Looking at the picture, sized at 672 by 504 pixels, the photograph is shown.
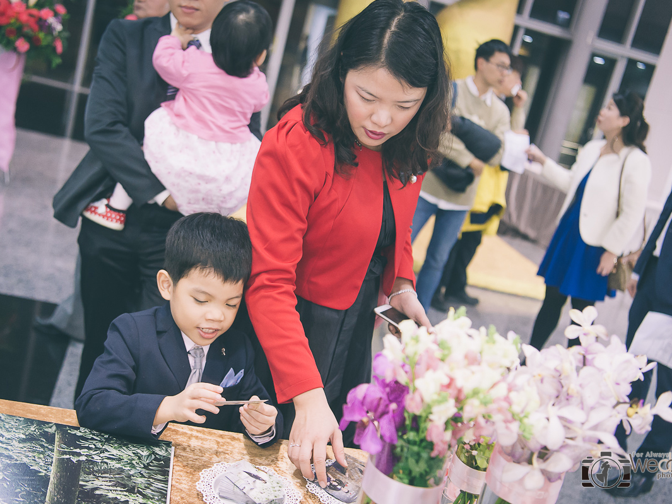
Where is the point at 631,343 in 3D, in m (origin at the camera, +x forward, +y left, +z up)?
(2.66, -1.31, -0.41)

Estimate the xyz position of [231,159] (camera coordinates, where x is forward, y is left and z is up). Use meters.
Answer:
(1.86, 0.32, 0.29)

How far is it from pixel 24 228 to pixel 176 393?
3268 millimetres

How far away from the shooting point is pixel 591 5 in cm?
853

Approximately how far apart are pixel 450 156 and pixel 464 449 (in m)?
2.74

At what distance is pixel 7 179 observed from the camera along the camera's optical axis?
476 centimetres

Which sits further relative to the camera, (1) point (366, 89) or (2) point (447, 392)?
(1) point (366, 89)

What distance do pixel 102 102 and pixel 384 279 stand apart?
100 cm

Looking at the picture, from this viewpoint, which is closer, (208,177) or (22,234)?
(208,177)

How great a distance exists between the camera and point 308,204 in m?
1.22

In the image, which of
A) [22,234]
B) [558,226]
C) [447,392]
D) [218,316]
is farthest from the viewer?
[22,234]

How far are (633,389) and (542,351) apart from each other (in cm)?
221

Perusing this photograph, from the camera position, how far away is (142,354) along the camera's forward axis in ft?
4.15

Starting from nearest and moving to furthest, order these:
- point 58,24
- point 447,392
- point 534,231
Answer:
point 447,392 < point 58,24 < point 534,231

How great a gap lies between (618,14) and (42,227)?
28.2 ft

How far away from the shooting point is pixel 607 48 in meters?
8.90

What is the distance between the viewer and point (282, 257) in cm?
118

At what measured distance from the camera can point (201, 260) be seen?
1262mm

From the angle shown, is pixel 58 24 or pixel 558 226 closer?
pixel 558 226

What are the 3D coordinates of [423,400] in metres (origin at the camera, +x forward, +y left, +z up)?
(0.75, -0.11, -0.19)

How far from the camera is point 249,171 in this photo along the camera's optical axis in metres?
1.92

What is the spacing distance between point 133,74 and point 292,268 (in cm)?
97

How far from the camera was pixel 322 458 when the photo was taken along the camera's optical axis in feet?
3.44
